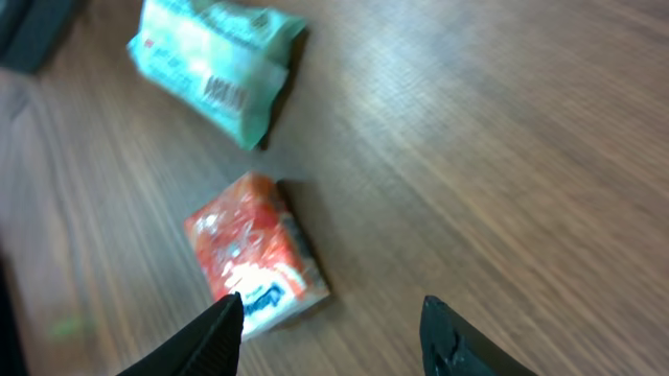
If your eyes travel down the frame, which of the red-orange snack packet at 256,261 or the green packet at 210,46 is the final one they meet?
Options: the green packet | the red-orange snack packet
the red-orange snack packet
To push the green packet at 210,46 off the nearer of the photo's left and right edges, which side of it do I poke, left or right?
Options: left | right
right
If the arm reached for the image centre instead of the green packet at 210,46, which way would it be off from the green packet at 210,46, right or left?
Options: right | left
right
